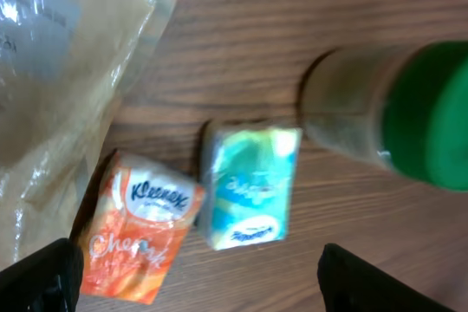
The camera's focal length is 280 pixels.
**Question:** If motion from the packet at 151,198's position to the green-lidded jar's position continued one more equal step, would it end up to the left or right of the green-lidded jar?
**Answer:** Right.

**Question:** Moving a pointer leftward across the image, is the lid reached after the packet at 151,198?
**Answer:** No.

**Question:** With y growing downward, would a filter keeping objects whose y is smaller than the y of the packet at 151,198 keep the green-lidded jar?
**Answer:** Yes.

